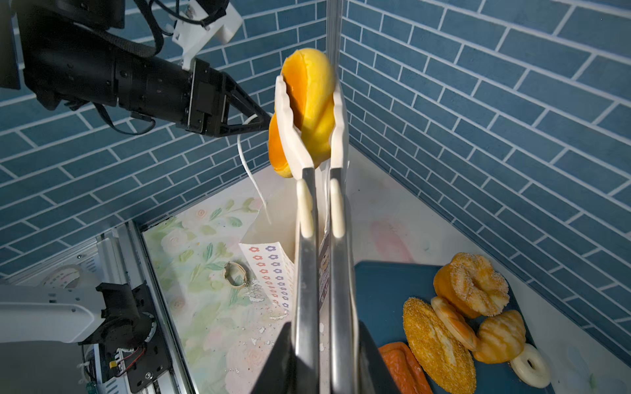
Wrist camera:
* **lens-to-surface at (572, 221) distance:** 44.1 centimeters
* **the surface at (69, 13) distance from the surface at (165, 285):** 52.8 centimeters
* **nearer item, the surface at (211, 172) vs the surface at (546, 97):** the surface at (546, 97)
